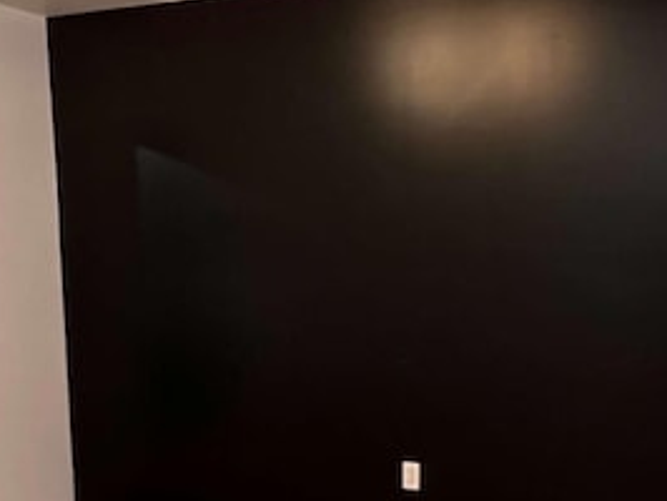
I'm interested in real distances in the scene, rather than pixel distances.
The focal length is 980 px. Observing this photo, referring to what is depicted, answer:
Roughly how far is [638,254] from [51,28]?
9.16 feet

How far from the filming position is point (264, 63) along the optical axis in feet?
13.8

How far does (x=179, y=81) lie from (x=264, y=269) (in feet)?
2.99

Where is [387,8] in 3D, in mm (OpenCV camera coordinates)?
(211, -943, 3981)

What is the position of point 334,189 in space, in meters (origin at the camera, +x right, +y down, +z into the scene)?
(0.00, -0.25, 4.09)

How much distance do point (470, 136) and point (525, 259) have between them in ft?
1.71

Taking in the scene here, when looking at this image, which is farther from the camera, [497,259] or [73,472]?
[73,472]

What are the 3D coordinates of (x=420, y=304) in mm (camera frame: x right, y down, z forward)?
(347, 222, 3947)

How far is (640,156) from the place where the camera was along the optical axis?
3.60 m

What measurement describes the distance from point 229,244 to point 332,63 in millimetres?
878

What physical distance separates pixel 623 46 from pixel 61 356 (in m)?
2.82

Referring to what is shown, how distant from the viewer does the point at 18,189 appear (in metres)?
4.39

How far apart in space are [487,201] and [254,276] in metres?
1.06

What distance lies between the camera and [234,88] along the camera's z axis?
4.26 meters

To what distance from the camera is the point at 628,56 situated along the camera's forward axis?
11.9ft

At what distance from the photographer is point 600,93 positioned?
3.66m

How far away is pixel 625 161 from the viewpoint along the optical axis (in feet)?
11.9

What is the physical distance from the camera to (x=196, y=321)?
4355mm

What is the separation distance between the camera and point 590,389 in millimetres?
3689
